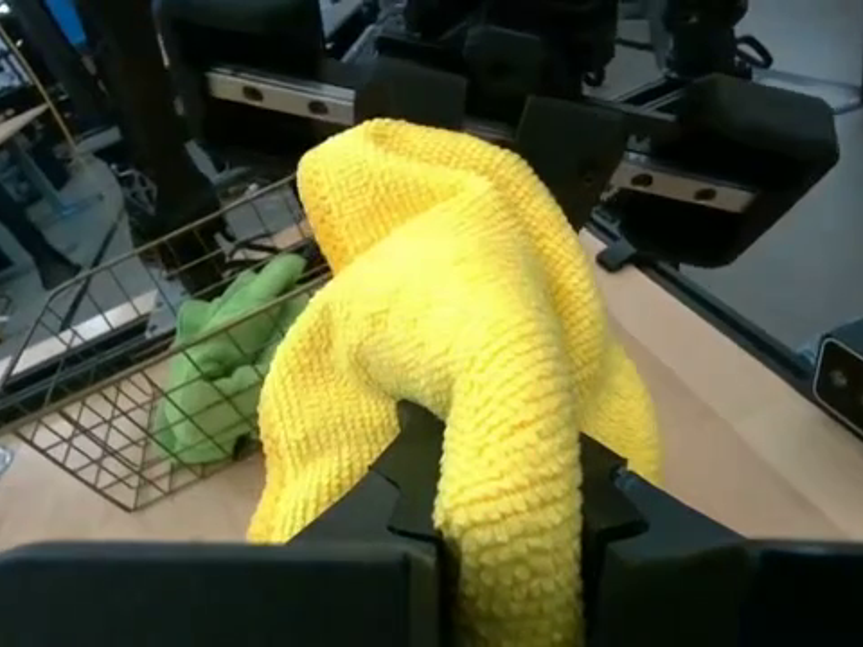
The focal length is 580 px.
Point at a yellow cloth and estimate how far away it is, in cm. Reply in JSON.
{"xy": [453, 324], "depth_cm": 9.0}
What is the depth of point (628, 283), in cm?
46.0
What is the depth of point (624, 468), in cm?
7.4
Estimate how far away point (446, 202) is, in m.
0.113
